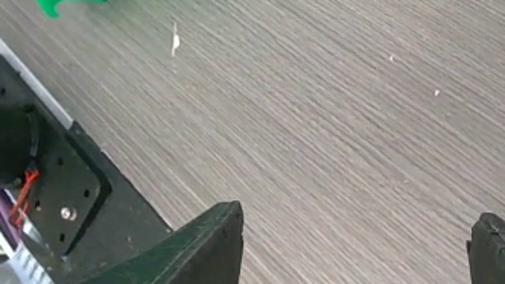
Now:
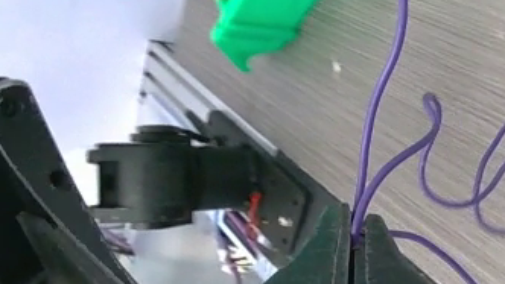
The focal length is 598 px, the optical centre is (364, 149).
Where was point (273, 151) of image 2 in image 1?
[67, 122]
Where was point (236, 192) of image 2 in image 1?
[6, 163]
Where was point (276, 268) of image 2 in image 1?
[43, 266]
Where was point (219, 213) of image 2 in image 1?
out of view
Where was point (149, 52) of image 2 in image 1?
out of view
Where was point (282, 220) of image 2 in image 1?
[64, 212]
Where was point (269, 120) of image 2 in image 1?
[70, 83]
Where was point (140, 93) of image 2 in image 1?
out of view
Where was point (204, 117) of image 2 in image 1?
out of view
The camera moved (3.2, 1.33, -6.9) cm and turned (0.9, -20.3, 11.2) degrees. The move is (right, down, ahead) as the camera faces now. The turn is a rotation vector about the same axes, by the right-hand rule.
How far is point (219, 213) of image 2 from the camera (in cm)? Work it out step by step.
In image 1: out of view, so can't triangulate
Depth ≈ 65.2 cm
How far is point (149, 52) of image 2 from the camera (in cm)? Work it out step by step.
In image 1: out of view, so can't triangulate
Depth ≈ 80.2 cm
